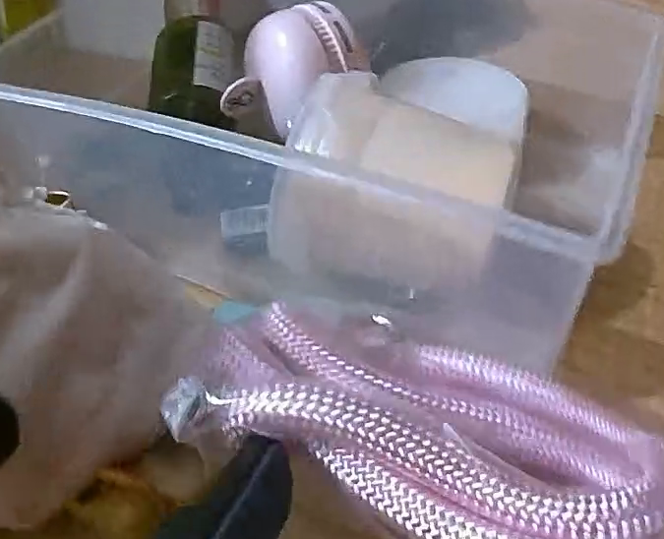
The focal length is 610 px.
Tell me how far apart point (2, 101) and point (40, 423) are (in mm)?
128

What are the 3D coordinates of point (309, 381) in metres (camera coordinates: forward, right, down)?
(0.128, -0.005, 0.023)

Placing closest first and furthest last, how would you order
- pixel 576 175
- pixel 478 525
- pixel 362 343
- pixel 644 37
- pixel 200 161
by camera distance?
pixel 478 525, pixel 362 343, pixel 200 161, pixel 644 37, pixel 576 175

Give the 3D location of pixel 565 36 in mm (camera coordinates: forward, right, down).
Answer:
(231, 95, -101)

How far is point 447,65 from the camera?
0.849 feet

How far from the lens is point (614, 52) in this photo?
8.75 inches

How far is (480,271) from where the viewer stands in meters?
0.14

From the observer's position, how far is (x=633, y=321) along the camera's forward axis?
0.19 meters

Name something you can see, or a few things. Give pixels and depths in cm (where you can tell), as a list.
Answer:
- white drawstring pouch (12,306): 13.0 cm
- clear plastic bin (601,147)

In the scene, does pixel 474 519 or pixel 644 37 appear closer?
pixel 474 519

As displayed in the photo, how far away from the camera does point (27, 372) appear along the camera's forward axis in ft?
0.43

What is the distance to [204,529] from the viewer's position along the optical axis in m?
0.09

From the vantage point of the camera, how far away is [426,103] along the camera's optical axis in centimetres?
24.1

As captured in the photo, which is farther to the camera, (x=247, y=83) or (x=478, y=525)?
(x=247, y=83)

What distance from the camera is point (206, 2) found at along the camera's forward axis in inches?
12.75

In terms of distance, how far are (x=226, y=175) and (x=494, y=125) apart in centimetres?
11.5

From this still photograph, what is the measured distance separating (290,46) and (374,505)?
180 mm

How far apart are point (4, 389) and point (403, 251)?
104mm
